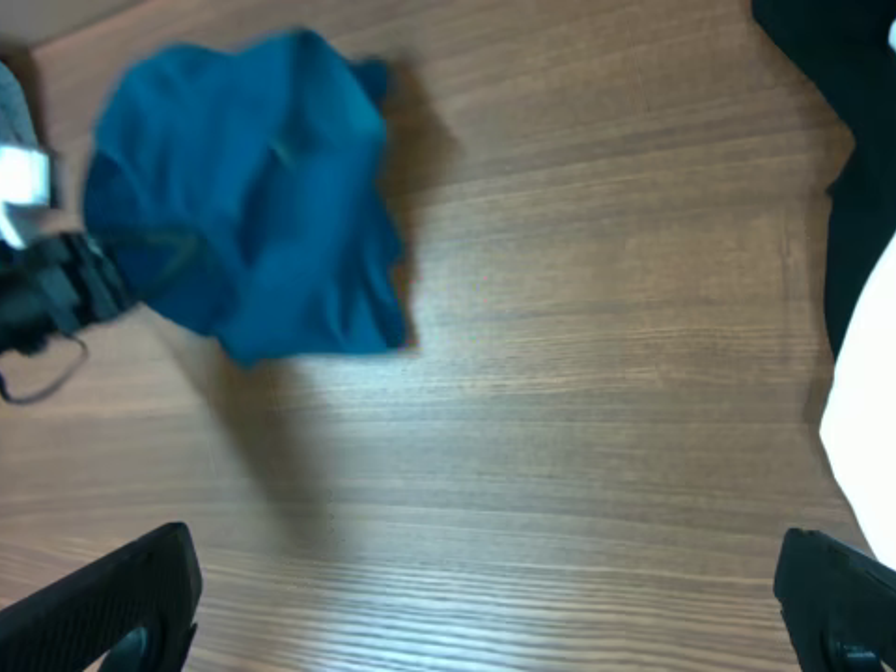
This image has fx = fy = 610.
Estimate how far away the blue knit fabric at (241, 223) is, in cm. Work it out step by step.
Physical size ≈ 22.5 cm
Edges: (229, 54), (252, 361)
Size in the image = √((252 − 229)² + (361 − 54)²) = 308 px
Depth = focal length × physical size / size in the image = 610 × 22.5 / 308 = 44.6 cm
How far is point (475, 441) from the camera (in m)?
0.433
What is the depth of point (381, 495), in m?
0.462
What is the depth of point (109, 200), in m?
0.440
